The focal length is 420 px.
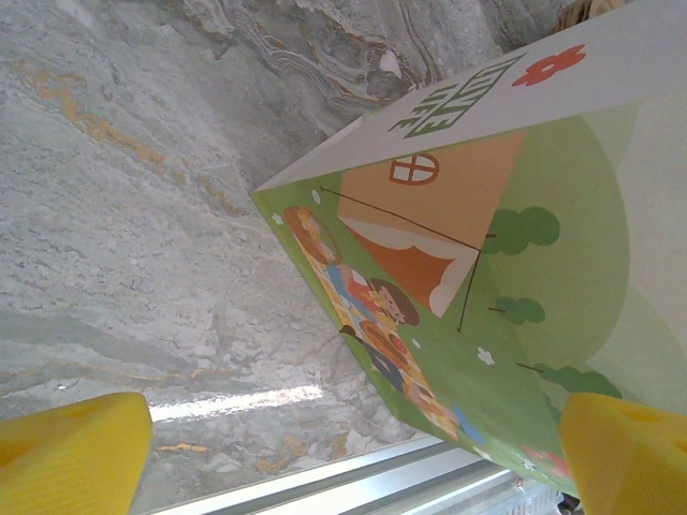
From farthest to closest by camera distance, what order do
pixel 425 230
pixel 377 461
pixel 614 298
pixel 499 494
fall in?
pixel 499 494 > pixel 377 461 > pixel 425 230 > pixel 614 298

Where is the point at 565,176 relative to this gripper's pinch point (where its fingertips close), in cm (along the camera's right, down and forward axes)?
(5.9, -5.8, 2.4)

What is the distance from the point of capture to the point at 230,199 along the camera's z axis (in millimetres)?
245

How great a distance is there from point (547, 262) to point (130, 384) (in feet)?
0.678

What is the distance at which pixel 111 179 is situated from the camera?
8.21 inches

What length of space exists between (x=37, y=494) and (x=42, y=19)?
213mm

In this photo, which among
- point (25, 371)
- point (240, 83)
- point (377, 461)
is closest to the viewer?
point (25, 371)

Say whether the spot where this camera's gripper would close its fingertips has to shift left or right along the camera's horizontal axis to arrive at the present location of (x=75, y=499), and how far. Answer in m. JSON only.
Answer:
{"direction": "left", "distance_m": 0.048}

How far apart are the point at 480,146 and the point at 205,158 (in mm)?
161

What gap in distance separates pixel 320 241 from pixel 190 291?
0.078 metres

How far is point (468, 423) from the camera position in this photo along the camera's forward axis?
0.243 metres

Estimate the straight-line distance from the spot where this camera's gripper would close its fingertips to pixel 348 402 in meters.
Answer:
0.221

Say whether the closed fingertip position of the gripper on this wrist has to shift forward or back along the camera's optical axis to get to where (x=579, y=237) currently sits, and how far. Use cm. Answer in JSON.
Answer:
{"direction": "forward", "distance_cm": 3.3}

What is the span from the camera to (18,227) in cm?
18.8

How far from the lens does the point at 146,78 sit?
21.6cm

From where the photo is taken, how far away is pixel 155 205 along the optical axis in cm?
22.1

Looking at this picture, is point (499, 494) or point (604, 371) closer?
point (604, 371)

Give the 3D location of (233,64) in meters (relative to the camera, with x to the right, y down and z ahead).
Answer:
(-0.067, -0.112, 0.243)

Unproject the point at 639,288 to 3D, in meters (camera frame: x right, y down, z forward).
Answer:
(0.085, 0.009, 0.122)

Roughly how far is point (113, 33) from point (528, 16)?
0.390 m

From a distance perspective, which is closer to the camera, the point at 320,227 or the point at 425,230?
the point at 425,230

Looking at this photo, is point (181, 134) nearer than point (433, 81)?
Yes

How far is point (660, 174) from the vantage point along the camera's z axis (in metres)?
0.098

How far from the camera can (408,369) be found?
0.841ft

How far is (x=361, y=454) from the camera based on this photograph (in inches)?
12.28

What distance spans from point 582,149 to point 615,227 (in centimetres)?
2.5

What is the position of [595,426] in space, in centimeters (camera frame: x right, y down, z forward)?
(4.8, 3.3, 8.1)
